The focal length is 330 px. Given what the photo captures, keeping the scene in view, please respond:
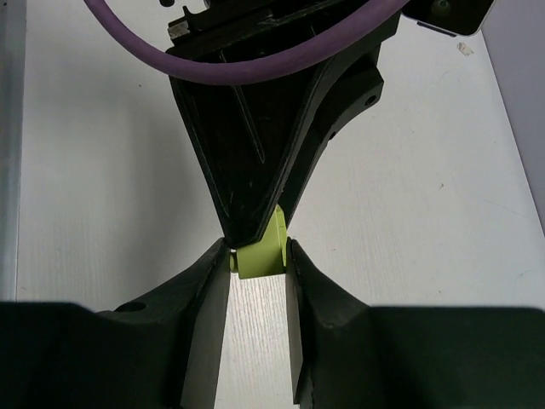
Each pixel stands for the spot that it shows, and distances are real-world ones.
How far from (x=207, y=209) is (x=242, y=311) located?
123mm

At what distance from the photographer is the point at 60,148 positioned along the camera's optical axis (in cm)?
36.4

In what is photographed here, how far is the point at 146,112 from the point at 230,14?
0.969ft

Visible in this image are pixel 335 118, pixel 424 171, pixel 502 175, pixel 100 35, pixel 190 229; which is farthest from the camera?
pixel 502 175

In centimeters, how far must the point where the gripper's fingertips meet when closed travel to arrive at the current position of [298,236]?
26.2

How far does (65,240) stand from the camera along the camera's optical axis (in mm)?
343

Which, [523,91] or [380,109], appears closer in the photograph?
[380,109]

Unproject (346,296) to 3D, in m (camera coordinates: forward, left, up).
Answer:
(0.085, -0.019, -0.022)

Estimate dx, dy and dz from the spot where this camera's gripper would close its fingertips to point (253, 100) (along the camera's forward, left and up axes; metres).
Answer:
(-0.007, 0.002, 0.063)

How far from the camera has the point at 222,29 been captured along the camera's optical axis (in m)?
0.139

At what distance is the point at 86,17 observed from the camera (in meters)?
0.408

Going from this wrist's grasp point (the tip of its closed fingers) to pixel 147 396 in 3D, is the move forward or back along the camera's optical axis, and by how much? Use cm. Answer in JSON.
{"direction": "back", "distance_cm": 9.0}

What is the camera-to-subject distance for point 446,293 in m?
0.441

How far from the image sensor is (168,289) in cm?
8.9

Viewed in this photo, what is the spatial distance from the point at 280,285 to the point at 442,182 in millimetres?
287

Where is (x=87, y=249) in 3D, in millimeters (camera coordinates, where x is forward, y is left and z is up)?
(347, 194, -42)

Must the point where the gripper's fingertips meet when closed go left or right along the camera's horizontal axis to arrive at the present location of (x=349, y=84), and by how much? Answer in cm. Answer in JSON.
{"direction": "right", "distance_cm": 4.6}

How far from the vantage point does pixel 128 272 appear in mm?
351

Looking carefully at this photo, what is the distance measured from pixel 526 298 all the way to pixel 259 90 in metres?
0.526

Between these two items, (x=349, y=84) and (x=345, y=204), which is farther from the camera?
(x=345, y=204)

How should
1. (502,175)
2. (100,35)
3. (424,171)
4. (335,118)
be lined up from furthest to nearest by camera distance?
1. (502,175)
2. (424,171)
3. (100,35)
4. (335,118)

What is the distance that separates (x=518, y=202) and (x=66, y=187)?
2.046ft

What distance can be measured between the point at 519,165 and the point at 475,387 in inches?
25.03

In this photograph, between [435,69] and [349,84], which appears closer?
[349,84]

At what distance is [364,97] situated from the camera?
0.585 feet

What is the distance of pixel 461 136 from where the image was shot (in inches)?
20.31

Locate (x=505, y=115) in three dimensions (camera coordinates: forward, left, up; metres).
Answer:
(0.553, -0.390, 0.158)
